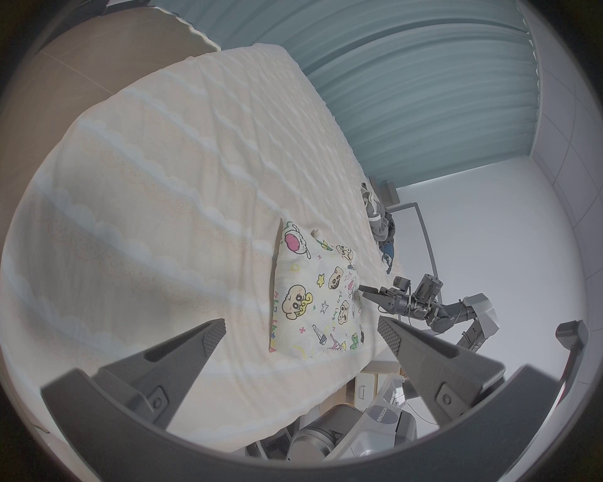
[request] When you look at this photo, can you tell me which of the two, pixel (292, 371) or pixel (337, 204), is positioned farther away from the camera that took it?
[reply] pixel (337, 204)
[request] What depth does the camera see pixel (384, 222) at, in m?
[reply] ~0.909 m
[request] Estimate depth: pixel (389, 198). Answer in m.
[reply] ~1.975 m
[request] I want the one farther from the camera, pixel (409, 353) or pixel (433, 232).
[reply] pixel (433, 232)
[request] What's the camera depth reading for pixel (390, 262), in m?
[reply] ~1.081 m
